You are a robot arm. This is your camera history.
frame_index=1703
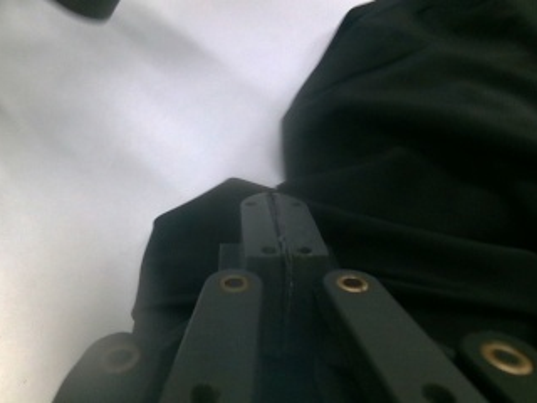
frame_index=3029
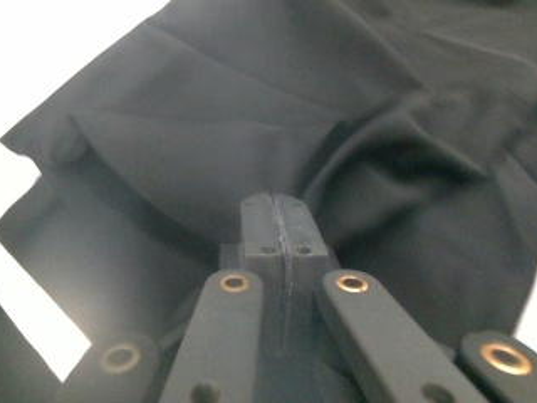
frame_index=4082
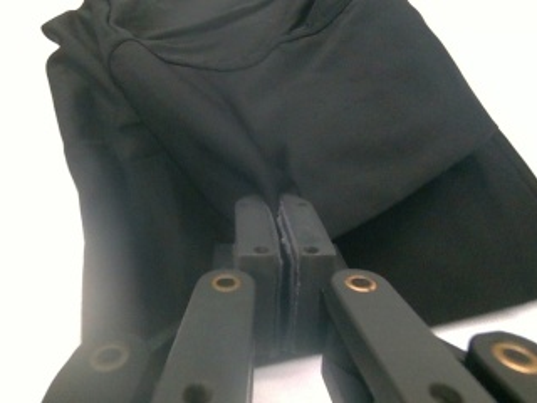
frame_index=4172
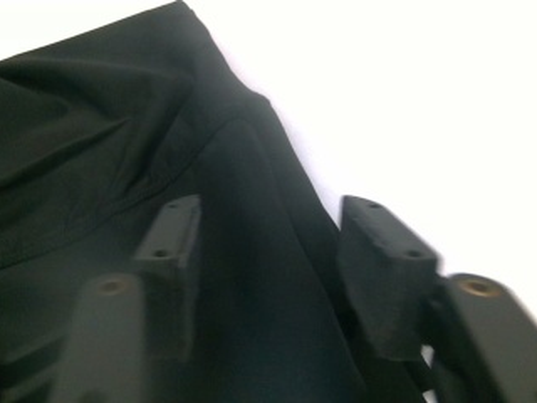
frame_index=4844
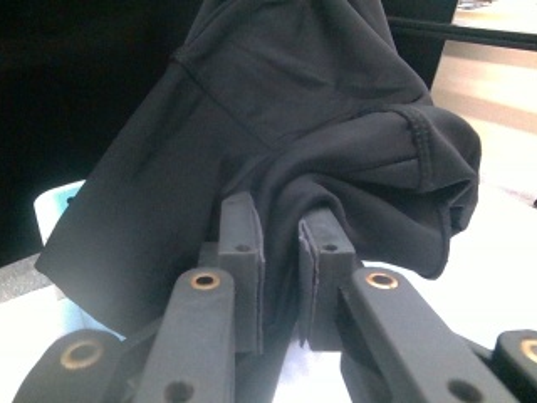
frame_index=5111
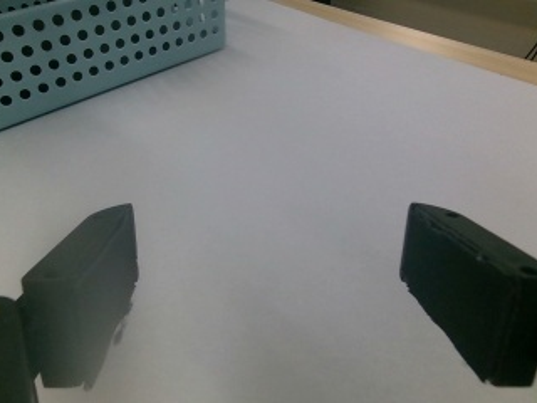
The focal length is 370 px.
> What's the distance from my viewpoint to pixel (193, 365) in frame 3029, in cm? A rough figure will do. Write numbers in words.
Five centimetres.
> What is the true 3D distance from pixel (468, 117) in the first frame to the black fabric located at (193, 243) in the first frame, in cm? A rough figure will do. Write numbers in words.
Eleven centimetres.
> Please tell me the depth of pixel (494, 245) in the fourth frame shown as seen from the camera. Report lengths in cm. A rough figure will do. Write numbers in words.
Sixteen centimetres.
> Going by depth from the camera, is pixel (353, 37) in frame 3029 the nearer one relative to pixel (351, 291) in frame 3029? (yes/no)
No.
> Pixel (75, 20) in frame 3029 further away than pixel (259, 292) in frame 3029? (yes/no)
Yes.
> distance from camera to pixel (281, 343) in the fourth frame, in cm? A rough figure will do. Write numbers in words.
Twelve centimetres.
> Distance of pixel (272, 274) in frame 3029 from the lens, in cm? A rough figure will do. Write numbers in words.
Eight centimetres.
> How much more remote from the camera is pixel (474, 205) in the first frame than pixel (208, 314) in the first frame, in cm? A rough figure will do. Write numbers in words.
Six centimetres.
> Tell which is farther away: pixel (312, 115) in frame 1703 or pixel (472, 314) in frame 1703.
Pixel (312, 115) in frame 1703.
